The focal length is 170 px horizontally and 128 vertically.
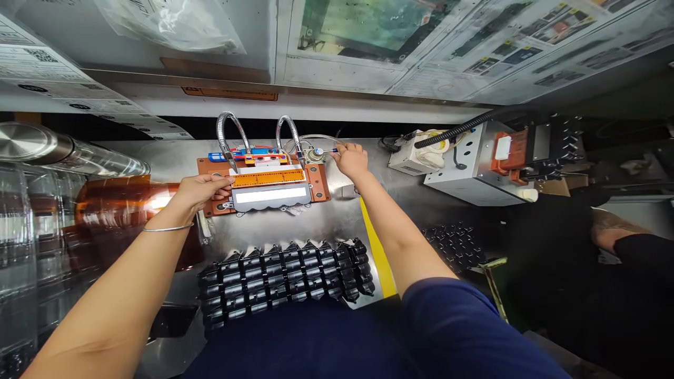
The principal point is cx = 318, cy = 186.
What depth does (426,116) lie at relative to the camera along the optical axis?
0.55 metres

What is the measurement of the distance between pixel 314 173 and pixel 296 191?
3.66 inches

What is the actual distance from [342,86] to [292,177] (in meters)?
0.26

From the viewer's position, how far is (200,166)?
1.400ft

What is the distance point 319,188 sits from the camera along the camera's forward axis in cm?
44.4

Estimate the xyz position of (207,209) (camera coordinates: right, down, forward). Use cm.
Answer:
(-28.0, 7.7, 41.6)

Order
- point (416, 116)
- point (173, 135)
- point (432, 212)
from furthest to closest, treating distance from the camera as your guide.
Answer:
point (432, 212) > point (416, 116) > point (173, 135)

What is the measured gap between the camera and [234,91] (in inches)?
10.99

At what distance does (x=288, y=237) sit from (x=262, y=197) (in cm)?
22.6

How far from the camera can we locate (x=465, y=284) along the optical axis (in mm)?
208

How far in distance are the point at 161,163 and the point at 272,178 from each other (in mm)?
313

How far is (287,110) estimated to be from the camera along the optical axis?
370 millimetres

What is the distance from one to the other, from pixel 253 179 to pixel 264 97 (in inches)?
8.44

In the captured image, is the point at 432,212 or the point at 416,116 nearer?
the point at 416,116

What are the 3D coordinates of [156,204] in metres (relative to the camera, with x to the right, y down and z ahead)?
(-0.354, 0.052, 0.360)

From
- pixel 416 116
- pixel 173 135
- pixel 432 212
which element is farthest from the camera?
pixel 432 212

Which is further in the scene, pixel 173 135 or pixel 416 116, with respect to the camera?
pixel 416 116

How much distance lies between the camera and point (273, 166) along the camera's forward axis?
40.6 cm

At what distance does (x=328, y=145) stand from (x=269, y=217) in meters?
0.37

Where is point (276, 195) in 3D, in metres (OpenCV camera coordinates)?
(-0.096, 0.027, 0.375)

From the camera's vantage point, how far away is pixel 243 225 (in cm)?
46.9

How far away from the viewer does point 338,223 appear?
53.5cm
